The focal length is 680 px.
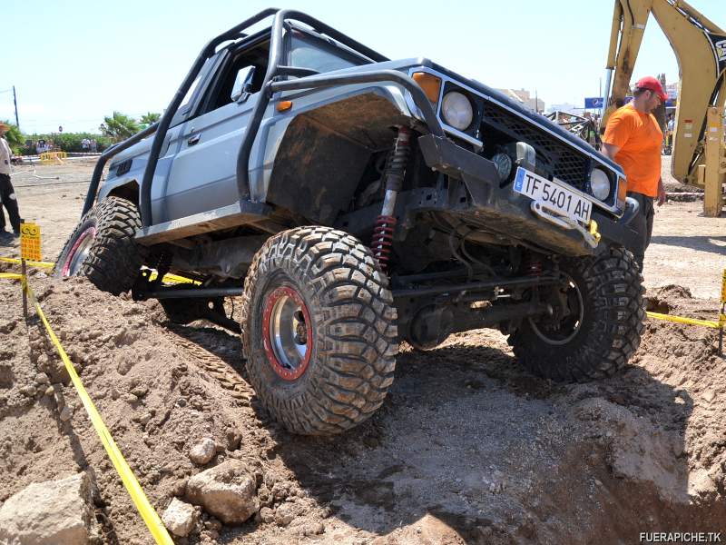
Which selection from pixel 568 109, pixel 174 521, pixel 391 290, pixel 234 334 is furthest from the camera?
pixel 568 109

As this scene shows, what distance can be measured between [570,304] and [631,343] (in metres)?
0.45

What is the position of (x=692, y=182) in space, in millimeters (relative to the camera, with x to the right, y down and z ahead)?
(5877, -1609, 12203)

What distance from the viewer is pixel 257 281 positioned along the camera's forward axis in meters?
3.52

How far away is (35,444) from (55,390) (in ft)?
1.26

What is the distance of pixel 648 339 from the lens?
16.4 ft

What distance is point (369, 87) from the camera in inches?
126

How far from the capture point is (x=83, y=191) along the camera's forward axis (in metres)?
18.0

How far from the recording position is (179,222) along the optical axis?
14.6 feet

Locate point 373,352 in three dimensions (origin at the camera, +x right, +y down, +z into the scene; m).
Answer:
(0.05, 0.36, 3.03)

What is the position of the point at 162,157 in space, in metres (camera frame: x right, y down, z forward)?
(-1.47, -0.84, 5.02)

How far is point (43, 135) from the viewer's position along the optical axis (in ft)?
185

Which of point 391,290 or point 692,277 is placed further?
point 692,277

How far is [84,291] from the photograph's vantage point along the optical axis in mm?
4848

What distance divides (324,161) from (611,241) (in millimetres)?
1670

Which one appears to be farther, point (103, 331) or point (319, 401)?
point (103, 331)

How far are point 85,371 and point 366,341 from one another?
6.21 feet

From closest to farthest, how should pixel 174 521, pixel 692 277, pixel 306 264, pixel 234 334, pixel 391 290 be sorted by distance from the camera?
pixel 174 521 → pixel 306 264 → pixel 391 290 → pixel 234 334 → pixel 692 277

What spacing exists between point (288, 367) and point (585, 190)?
1866 millimetres

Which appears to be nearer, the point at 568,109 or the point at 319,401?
the point at 319,401

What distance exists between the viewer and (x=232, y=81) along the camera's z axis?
5.15 metres

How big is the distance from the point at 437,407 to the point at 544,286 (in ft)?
3.52

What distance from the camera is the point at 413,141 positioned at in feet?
11.7
